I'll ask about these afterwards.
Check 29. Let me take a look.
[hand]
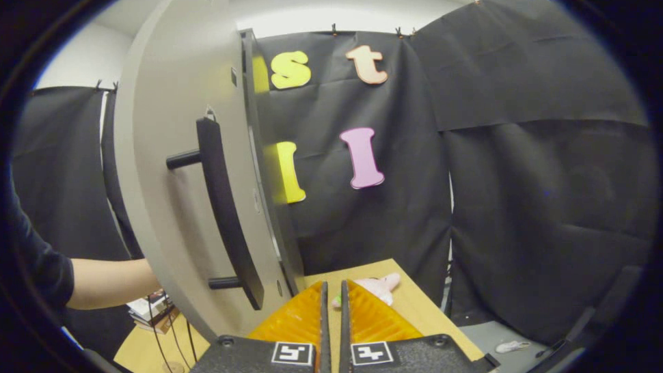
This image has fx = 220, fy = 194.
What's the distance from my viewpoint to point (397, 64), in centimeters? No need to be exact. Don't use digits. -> one hundred centimetres
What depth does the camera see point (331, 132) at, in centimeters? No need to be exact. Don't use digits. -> ninety-nine centimetres
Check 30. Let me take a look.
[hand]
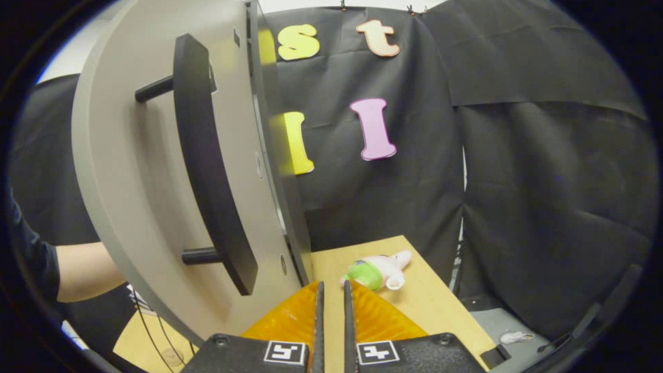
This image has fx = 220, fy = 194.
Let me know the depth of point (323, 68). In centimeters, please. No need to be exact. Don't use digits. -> eighty-seven centimetres
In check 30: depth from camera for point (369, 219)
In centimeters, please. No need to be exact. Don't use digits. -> one hundred three centimetres
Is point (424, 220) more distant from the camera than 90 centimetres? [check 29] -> yes
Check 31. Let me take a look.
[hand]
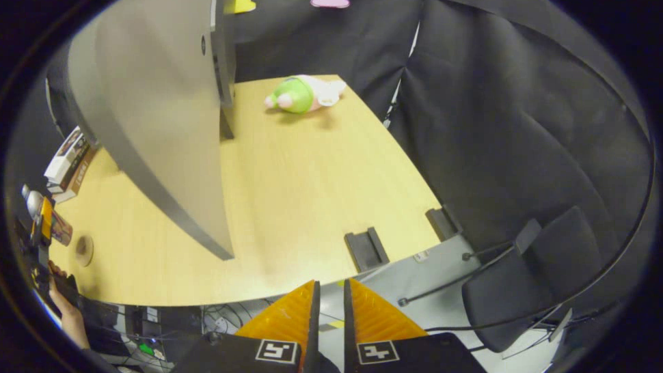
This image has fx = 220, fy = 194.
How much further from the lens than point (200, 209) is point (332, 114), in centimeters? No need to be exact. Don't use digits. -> forty-seven centimetres
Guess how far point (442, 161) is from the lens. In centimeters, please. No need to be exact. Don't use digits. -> one hundred eighteen centimetres
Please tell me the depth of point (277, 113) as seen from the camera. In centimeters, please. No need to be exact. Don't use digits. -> sixty centimetres
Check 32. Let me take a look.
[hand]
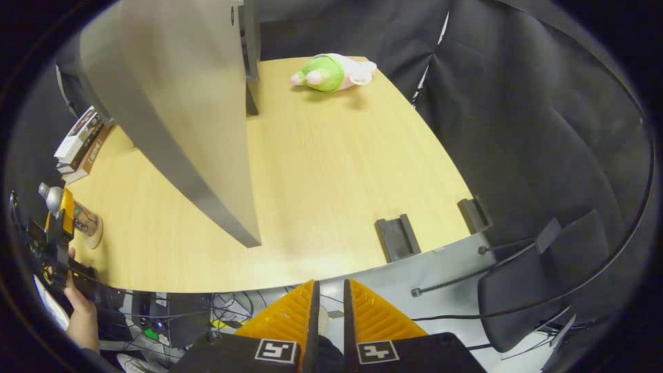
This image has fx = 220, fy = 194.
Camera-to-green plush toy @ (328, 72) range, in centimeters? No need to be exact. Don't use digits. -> forty-eight centimetres
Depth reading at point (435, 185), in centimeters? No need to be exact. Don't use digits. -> forty-three centimetres
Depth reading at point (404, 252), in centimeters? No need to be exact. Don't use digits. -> thirty-three centimetres
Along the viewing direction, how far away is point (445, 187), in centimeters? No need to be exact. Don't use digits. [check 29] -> one hundred twelve centimetres
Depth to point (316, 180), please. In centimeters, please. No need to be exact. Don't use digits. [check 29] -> ninety-nine centimetres
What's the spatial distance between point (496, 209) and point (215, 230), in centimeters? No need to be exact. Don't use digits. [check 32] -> one hundred thirty-three centimetres
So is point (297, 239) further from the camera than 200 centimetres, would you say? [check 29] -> no
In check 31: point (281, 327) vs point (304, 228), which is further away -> point (304, 228)
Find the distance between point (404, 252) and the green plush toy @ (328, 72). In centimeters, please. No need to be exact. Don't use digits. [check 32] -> forty-eight centimetres
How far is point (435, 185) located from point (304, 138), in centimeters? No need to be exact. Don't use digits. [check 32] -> twenty-nine centimetres
